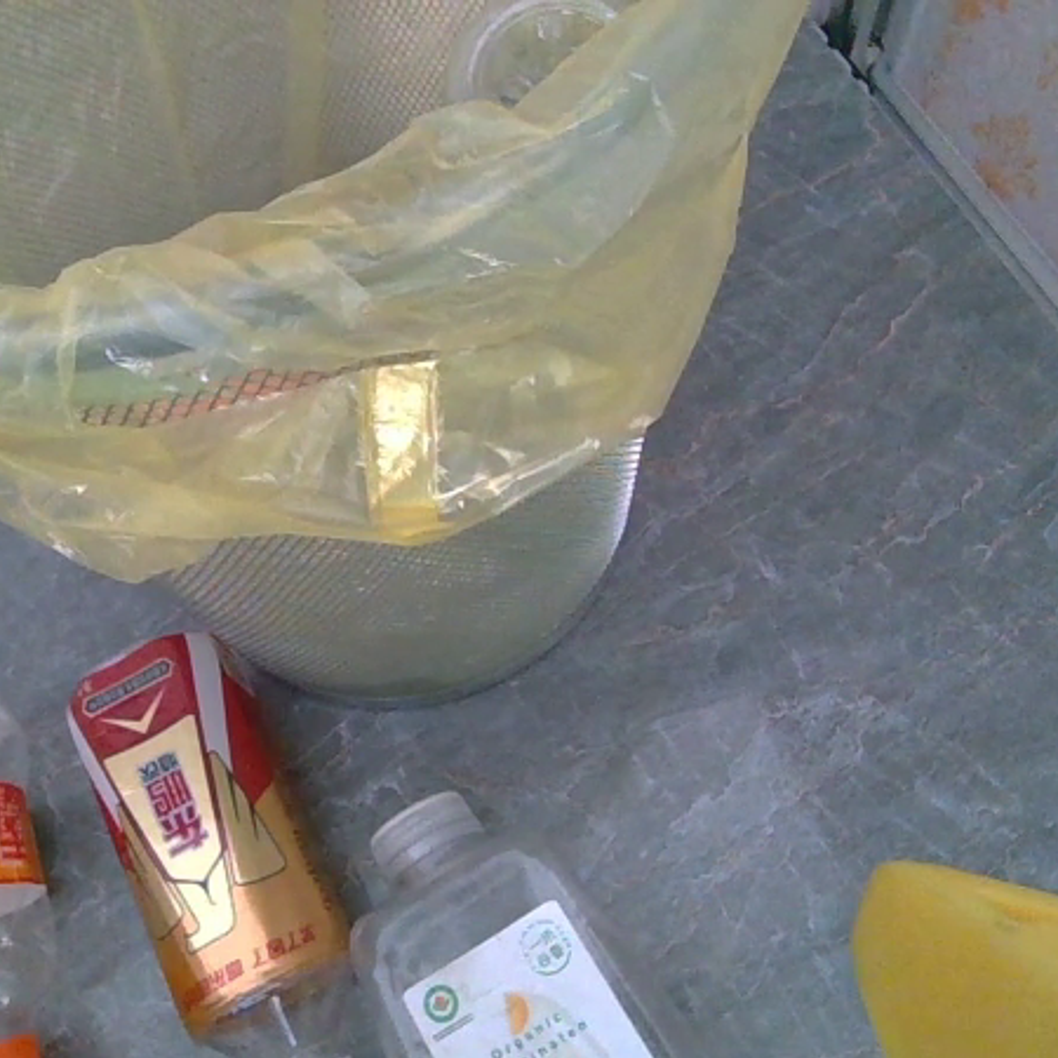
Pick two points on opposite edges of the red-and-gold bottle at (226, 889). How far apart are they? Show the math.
True size ~ 6.3 cm
Edges: (145, 920), (314, 856)
Size in pixels = sqrt((314 - 145)**2 + (920 - 856)**2) = 181 px
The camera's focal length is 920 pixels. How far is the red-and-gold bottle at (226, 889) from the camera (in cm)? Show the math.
Depth = focal length * true size / size in pixels = 920 * 6.3 / 181 = 32.0 cm
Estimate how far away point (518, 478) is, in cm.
19.9
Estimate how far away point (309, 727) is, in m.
0.401
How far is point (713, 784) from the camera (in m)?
0.359
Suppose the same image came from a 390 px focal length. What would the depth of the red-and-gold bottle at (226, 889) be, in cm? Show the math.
Depth = focal length * true size / size in pixels = 390 * 6.3 / 181 = 13.6 cm
